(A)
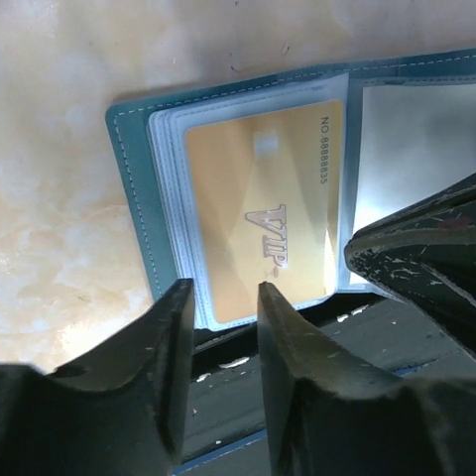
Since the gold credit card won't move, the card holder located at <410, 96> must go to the left in the image to meet it.
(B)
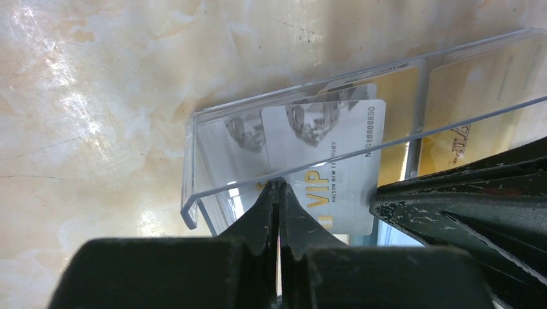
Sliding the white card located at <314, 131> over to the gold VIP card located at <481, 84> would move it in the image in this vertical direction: up.
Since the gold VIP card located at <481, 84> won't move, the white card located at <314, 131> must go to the right in the image to meet it.
